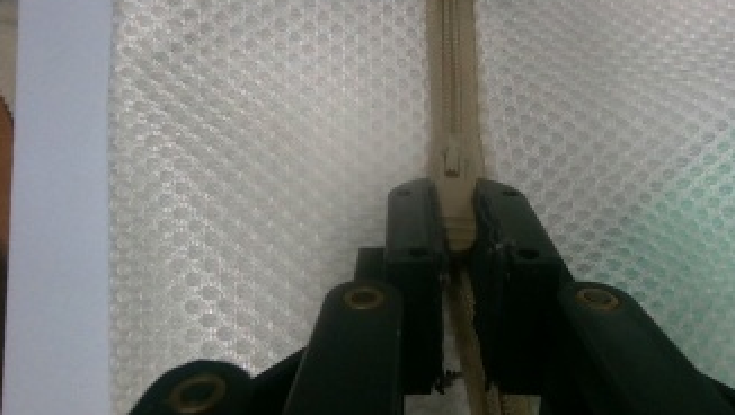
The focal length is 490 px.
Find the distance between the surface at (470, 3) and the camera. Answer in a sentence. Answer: It's 12.4 cm away.
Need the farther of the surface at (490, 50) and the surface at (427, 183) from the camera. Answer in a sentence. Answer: I'd go with the surface at (490, 50).
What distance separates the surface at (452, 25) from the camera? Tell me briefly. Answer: 11.5 cm or so.
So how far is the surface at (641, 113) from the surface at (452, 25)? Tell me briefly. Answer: Close to 5.5 cm.
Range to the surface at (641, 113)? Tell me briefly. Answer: About 12.3 cm.
